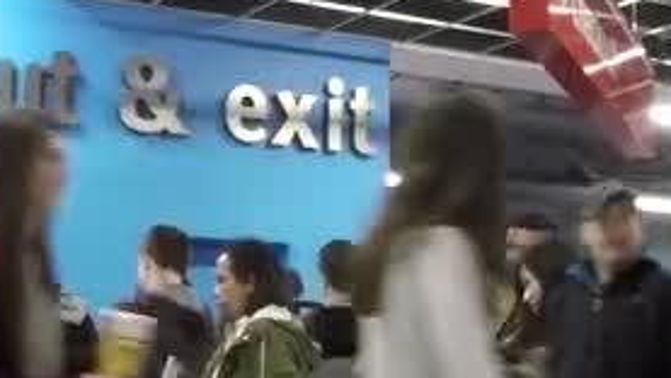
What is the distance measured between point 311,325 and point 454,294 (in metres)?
3.77

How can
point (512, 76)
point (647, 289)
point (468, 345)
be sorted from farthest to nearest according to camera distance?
point (512, 76)
point (647, 289)
point (468, 345)

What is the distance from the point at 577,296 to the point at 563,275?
30 cm

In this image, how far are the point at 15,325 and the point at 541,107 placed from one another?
12.0 metres

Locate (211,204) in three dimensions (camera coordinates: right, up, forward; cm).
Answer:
(-84, -11, 1050)

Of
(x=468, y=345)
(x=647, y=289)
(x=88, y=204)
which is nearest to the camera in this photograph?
(x=468, y=345)

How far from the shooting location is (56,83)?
1011cm

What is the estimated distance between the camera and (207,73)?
1077cm

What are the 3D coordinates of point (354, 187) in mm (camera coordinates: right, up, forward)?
(142, 8, 11095)

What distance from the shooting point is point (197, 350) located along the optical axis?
494 centimetres

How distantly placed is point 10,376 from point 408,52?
9498mm

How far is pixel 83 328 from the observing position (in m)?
3.73

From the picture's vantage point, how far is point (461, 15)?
11.1 m

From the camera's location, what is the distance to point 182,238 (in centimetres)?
499

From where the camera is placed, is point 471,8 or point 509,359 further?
point 471,8

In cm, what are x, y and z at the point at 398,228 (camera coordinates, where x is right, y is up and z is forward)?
(9, -6, 213)

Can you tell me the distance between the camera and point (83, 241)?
395 inches

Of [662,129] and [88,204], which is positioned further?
[662,129]

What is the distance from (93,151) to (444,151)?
26.9 ft

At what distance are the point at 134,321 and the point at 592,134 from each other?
42.5 feet

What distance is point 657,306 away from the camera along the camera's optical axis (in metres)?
3.78

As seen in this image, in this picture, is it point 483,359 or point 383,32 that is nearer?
point 483,359

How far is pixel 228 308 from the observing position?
15.5ft
